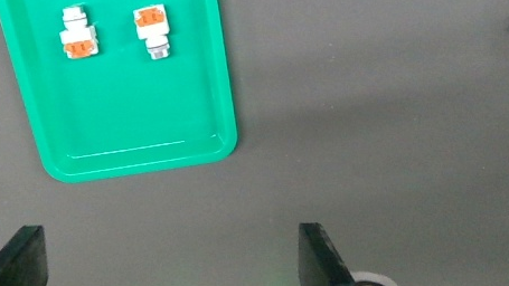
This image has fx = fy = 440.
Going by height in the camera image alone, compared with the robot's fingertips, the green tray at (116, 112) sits higher.
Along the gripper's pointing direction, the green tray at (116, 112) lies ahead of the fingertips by 42 centimeters.
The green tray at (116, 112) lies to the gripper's left.
